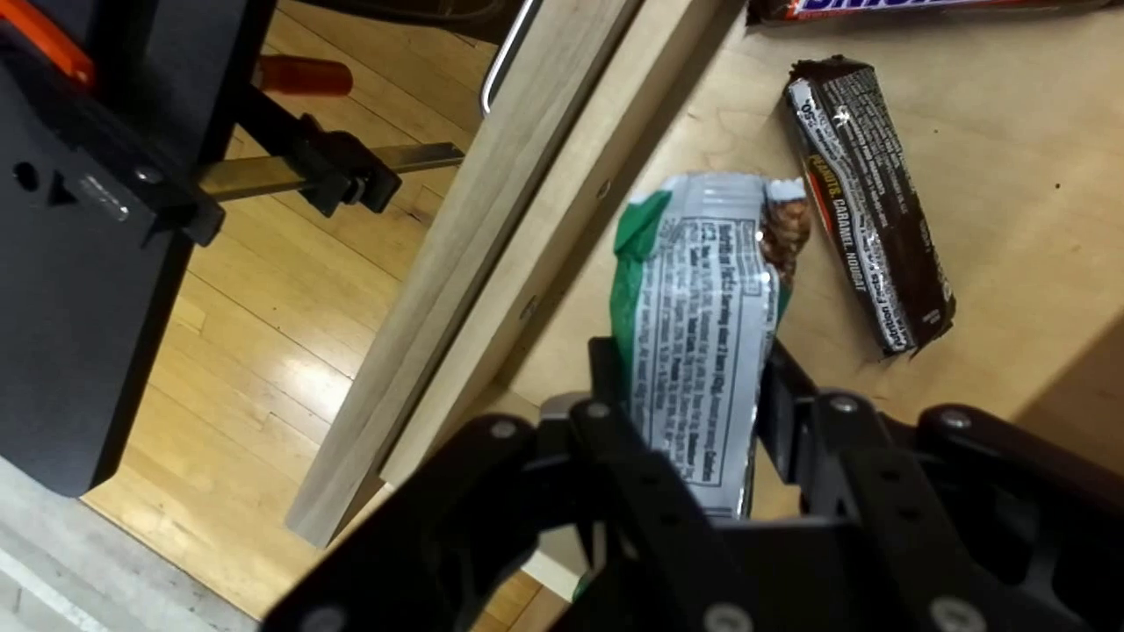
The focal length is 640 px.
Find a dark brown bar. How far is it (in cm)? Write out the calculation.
Location: (869, 203)
Opposite edges: (819, 59), (920, 349)
Span in the image = √((920 − 819)² + (349 − 59)²) = 307 px
Real span ≈ 12.0 cm
Depth = focal length × real span ÷ span in the image = 640 × 12.0 ÷ 307 = 25.0 cm
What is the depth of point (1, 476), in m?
1.512
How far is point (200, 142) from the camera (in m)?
0.245
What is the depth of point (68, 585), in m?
1.546
